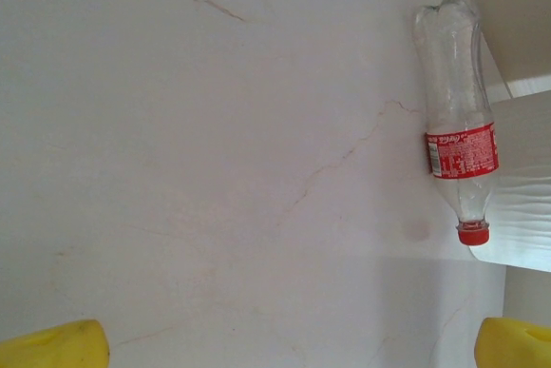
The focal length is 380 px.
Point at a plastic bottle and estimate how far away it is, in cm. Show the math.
Position in the image: (462, 146)
Edge pixels: (443, 1), (474, 244)
Size in pixels = √((474 − 443)² + (244 − 1)²) = 245 px
Real size ≈ 22.7 cm
Depth = focal length × real size / size in pixels = 380 × 22.7 / 245 = 35.2 cm
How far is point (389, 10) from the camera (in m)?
0.326
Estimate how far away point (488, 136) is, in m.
0.335
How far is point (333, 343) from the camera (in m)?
0.265
